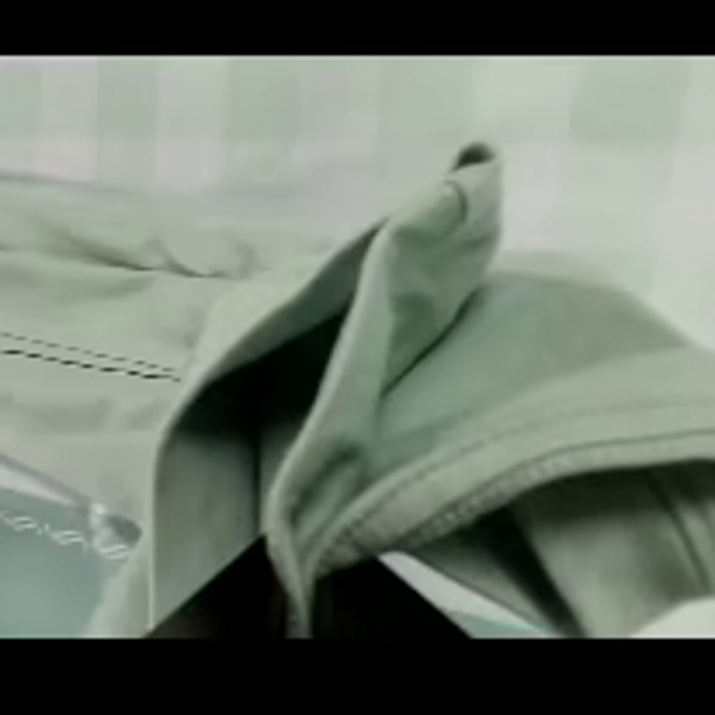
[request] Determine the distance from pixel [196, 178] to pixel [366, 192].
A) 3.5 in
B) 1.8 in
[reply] A
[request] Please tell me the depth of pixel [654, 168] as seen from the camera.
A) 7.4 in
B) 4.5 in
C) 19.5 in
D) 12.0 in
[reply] D
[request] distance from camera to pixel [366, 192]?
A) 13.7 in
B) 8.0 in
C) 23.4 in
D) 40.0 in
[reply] A
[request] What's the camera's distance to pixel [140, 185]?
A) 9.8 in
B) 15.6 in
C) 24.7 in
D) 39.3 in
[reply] B
